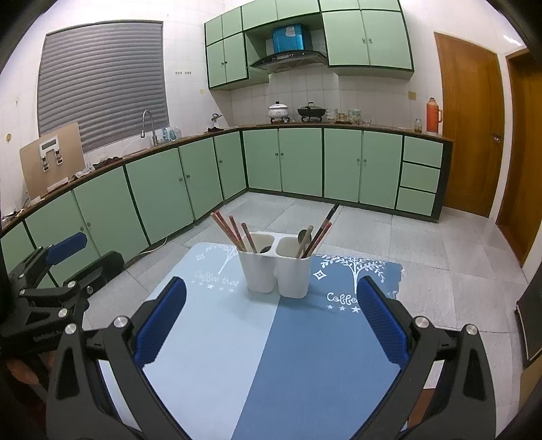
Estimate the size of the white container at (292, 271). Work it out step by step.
Real span ≈ 13.9 cm
Edge pixels: (291, 235), (296, 298)
Span in pixels = √((296 - 291)² + (298 - 235)²) = 63 px
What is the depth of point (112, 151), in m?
1.42
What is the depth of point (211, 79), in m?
2.09
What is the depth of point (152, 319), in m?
0.07
